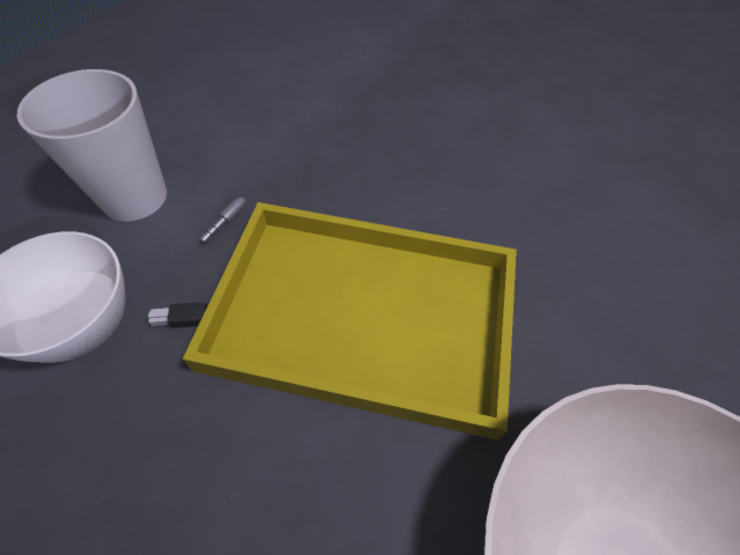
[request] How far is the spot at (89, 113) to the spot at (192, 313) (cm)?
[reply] 20 cm
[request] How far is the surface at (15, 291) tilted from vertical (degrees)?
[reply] 21 deg
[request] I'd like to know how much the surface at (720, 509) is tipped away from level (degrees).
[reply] 47 deg
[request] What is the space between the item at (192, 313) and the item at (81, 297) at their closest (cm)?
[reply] 2 cm
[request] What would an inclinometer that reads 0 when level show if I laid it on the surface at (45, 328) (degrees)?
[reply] 0 deg
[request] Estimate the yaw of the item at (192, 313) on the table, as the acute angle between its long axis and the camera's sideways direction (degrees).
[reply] 6 deg
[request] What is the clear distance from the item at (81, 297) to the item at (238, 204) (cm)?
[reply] 7 cm
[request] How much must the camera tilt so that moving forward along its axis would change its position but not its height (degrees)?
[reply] 57 deg
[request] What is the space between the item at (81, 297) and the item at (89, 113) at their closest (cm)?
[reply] 4 cm
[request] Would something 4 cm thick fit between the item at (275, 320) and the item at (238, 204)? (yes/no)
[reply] No
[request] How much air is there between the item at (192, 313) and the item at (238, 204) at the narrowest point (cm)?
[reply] 6 cm
